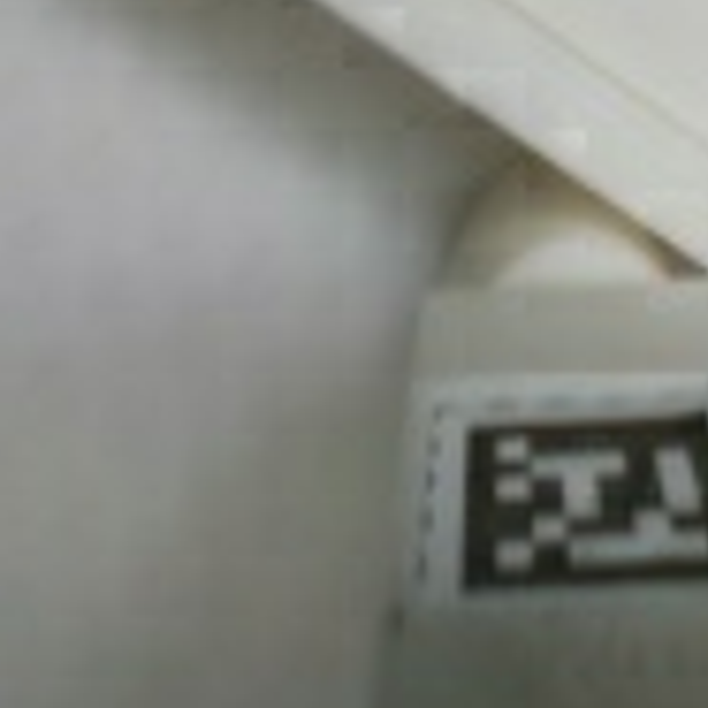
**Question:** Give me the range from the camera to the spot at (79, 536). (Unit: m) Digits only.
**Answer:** 0.162

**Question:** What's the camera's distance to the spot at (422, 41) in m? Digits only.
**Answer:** 0.122

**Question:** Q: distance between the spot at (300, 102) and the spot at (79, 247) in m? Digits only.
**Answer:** 0.029

